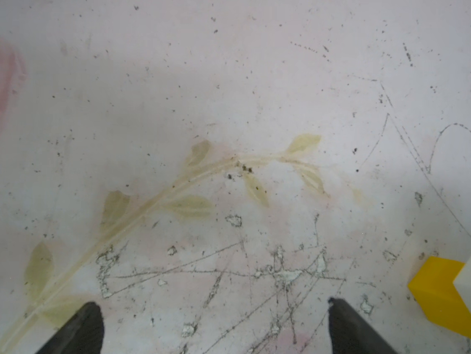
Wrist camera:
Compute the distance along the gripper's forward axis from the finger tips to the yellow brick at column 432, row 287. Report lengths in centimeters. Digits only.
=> 7.1
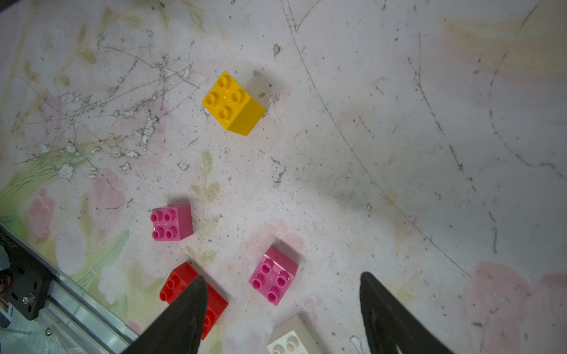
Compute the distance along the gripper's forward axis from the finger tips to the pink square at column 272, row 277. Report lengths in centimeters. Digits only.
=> 5.5
